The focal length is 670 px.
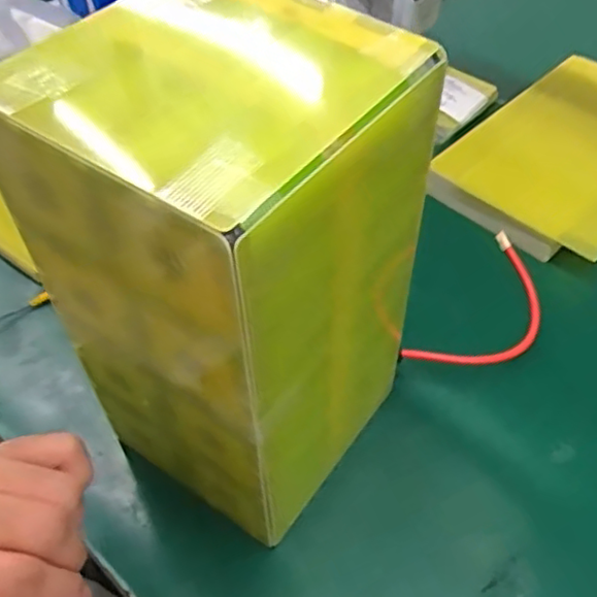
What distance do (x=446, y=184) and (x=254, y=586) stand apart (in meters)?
0.364

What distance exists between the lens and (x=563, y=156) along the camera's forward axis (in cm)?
60.2

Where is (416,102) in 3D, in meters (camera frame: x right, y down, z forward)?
(0.050, -0.082, 0.277)

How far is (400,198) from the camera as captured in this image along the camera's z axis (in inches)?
12.64

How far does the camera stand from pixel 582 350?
0.509 m

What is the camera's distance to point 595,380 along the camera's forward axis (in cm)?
49.3

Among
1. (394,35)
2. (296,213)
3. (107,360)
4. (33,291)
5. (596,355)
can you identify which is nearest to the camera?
(296,213)

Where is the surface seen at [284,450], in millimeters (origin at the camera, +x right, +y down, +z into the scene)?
(-7, 80, 352)

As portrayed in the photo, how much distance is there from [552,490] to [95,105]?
372 mm

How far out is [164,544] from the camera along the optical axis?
42.8 centimetres

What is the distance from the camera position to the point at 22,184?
0.294 metres

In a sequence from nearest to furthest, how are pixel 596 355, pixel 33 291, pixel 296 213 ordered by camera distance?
1. pixel 296 213
2. pixel 596 355
3. pixel 33 291

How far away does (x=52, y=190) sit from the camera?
0.279 m

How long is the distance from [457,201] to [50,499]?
0.415 metres

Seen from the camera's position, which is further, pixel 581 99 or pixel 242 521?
pixel 581 99

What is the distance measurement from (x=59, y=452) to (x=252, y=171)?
17.5 centimetres

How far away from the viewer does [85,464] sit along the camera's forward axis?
331 millimetres

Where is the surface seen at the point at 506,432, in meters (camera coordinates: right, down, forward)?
(0.150, 0.096, 0.467)

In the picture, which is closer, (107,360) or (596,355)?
(107,360)

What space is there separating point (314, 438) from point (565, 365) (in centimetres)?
23.2

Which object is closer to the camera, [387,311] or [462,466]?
[387,311]

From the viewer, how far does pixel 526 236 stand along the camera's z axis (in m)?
0.582

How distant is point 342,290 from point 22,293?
0.361 m
